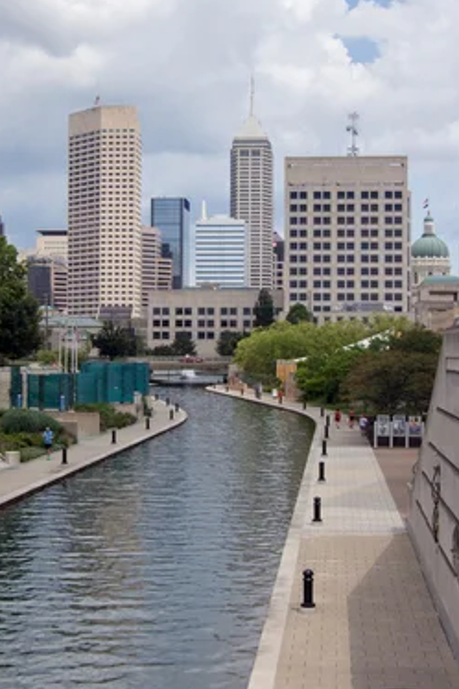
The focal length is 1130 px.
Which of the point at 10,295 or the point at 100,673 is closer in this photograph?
the point at 100,673

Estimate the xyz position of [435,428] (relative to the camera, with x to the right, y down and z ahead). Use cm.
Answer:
(458, 186, 2516)

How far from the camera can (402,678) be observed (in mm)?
16735

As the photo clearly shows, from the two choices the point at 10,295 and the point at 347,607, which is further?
the point at 10,295

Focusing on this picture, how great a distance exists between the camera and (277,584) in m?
23.0

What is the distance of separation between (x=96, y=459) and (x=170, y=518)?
1649 centimetres

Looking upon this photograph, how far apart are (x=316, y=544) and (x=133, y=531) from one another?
5531 mm

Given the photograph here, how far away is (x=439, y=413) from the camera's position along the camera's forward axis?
24.5 meters

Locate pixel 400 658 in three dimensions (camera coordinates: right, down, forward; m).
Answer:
(2.67, 4.90, 17.81)

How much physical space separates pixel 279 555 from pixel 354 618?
277 inches

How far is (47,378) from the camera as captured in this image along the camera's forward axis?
6644 cm

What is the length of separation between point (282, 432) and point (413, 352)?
44.6 ft

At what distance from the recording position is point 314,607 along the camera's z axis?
21139mm

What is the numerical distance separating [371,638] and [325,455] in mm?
31633

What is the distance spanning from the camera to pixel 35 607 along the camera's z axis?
71.9ft

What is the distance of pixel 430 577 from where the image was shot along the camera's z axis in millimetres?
22563

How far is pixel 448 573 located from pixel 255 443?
137 feet

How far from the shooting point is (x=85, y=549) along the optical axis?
2796cm

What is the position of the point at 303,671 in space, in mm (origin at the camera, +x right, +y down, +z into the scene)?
(1101, 4887, 17073)

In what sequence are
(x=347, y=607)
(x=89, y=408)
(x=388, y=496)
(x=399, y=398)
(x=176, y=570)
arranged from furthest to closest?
(x=89, y=408), (x=399, y=398), (x=388, y=496), (x=176, y=570), (x=347, y=607)

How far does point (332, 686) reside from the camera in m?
16.3

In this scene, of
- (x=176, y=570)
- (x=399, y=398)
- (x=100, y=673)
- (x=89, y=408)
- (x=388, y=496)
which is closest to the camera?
(x=100, y=673)

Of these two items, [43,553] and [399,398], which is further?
[399,398]
